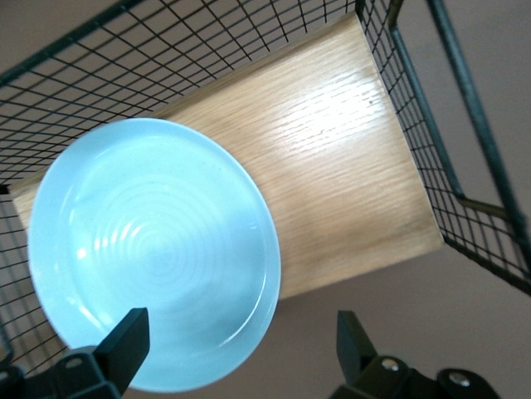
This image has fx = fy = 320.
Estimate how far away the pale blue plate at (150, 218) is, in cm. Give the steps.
True span ≈ 18.5 cm
Edges: (42, 181), (269, 324)
Span in the image = √((269 - 42)² + (324 - 181)²) = 268 px
Depth = focal length · true span / span in the image = 320 · 18.5 / 268 = 22.1 cm
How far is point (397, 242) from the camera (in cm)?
20.0
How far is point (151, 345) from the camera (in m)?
0.233
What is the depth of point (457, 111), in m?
0.327
